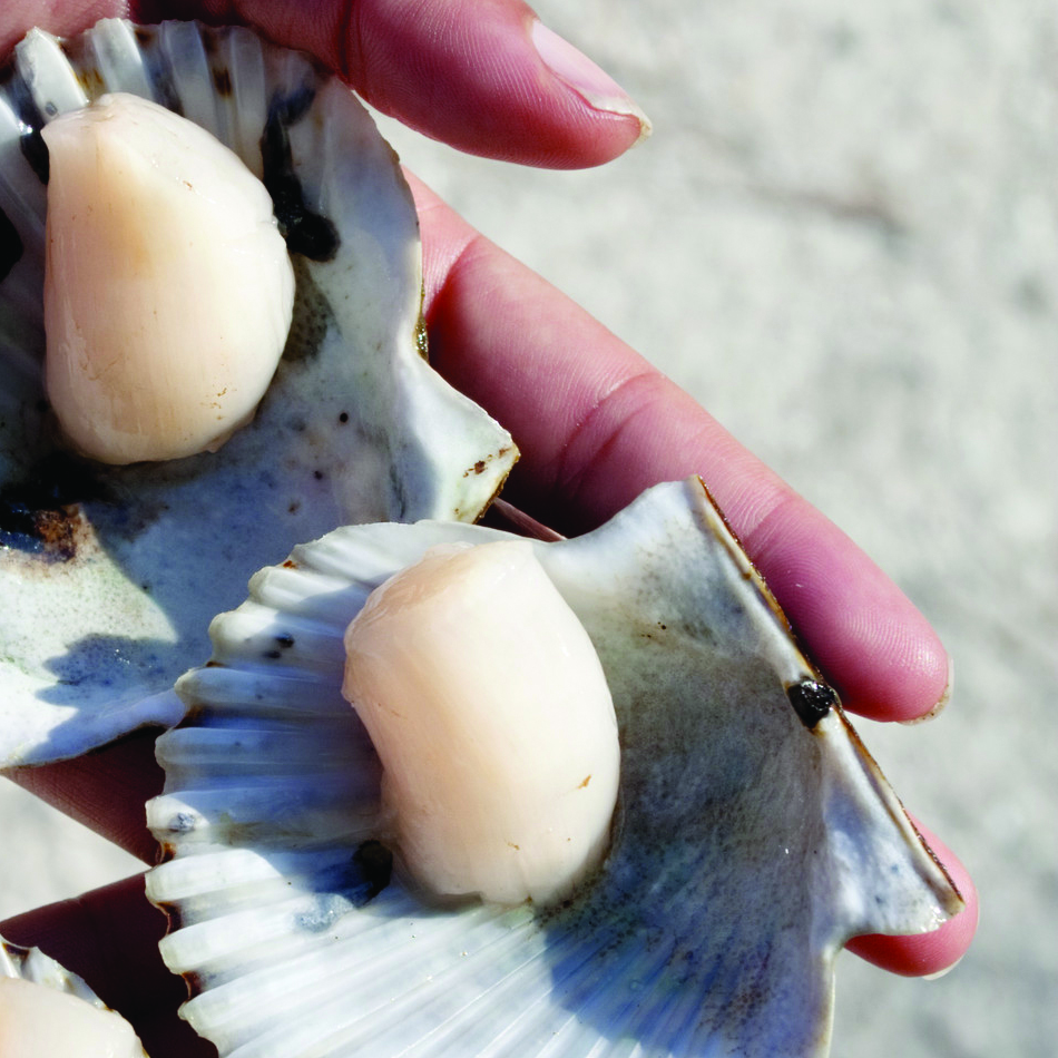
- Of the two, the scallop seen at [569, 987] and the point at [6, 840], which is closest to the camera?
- The scallop seen at [569, 987], I think.
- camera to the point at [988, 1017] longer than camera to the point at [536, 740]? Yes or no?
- Yes
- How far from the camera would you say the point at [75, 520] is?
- 302 mm or so.
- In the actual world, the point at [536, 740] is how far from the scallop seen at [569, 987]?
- About 25 mm, straight-line.
